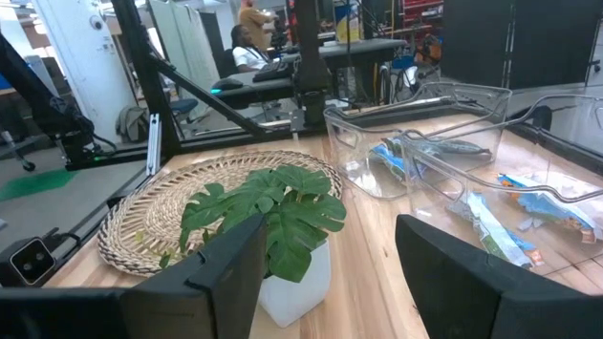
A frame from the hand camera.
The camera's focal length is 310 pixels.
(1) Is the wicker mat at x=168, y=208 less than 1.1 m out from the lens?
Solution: yep
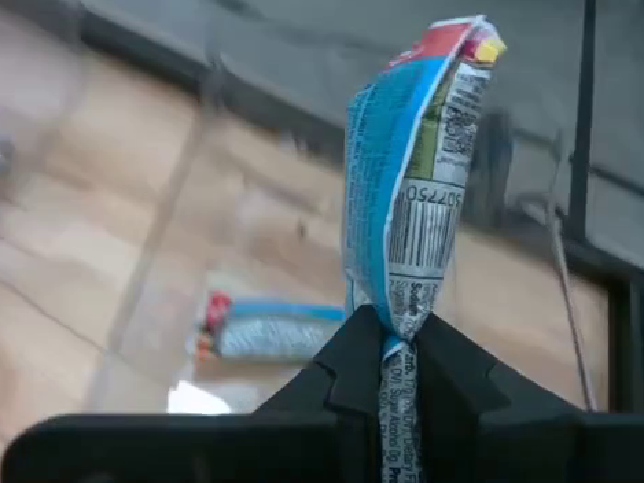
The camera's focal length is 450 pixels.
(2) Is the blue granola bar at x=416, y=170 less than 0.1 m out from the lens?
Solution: yep
